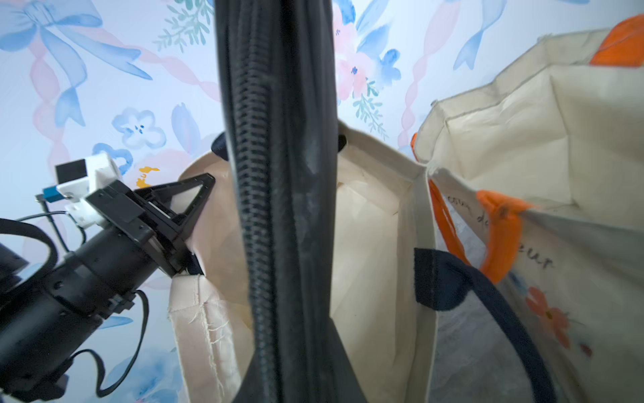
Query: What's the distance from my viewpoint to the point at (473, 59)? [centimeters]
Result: approximately 39.7 cm
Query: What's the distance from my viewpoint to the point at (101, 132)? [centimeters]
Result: approximately 38.2 cm
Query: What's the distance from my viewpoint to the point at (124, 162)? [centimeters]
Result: approximately 40.1 cm
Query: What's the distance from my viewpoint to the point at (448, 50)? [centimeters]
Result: approximately 40.8 cm
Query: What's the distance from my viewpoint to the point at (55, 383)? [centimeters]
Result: approximately 17.9 cm
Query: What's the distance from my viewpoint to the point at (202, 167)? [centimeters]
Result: approximately 28.5 cm
